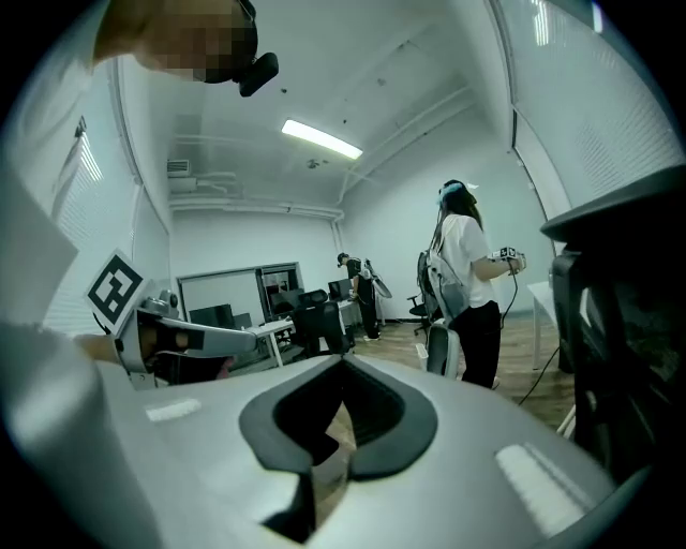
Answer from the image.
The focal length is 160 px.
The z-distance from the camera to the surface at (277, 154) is 236 cm.
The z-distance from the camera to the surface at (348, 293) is 365 cm.
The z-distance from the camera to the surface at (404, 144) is 242 cm.
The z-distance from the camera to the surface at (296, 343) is 241 cm.
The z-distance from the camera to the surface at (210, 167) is 201 cm.
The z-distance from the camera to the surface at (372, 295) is 288 cm.
